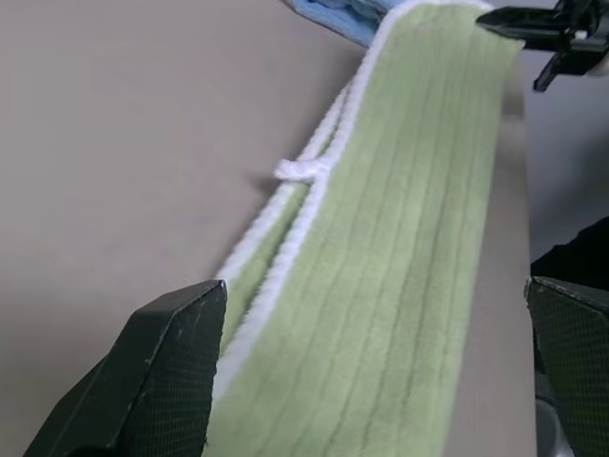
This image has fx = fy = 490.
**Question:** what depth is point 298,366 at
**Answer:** 21.2 cm

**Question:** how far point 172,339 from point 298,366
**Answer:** 14.5 cm

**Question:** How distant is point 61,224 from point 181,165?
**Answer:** 7.6 cm

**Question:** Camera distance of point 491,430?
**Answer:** 22.7 cm

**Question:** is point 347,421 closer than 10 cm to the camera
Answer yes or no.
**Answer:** No

